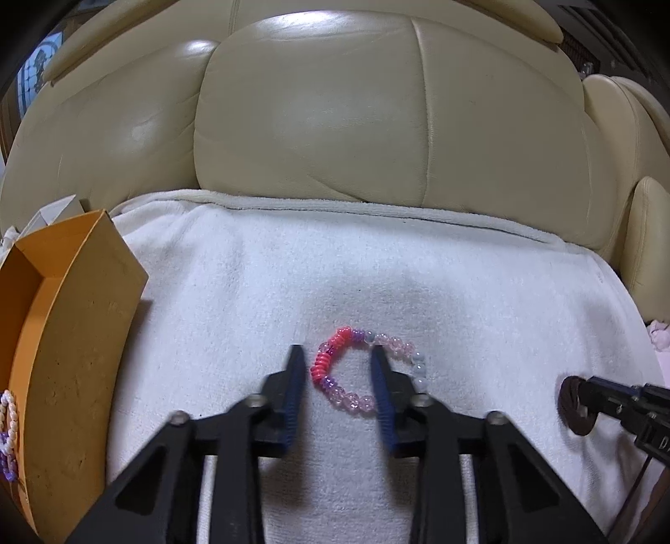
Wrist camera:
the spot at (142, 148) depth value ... 21 cm
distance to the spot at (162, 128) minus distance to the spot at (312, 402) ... 10 cm
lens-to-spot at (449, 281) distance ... 17 cm
